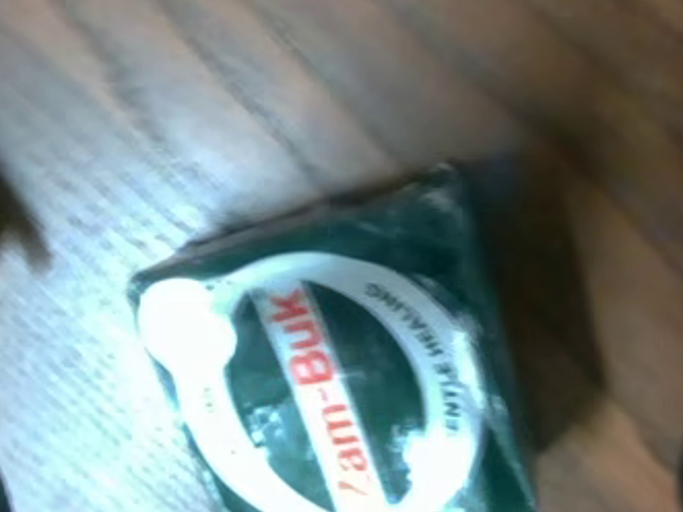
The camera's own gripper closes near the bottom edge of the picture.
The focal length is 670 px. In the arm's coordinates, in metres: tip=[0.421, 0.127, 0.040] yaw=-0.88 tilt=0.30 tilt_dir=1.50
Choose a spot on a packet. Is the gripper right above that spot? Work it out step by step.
Packet: pixel (318, 327)
Spot straight below the gripper: (353, 423)
Offset right in the image ≈ -0.006 m
Offset up in the image ≈ 0.016 m
Image right, in the arm's axes = (cos(yaw), sin(yaw)) = (cos(-0.88), sin(-0.88)) = (0.637, -0.771)
Image up, in the arm's axes = (-sin(yaw), cos(yaw)) = (0.771, 0.637)
Move = offset right · image right + offset up · image up = -0.006 · (0.637, -0.771) + 0.016 · (0.771, 0.637) = (0.009, 0.015) m
Goal = tip + move = (0.421, 0.127) + (0.009, 0.015) = (0.430, 0.142) m
Distance to move = √(0.009² + 0.015²) = 0.017 m
Lined up (within 0.02 m)? 0.017 < 0.02, so yes
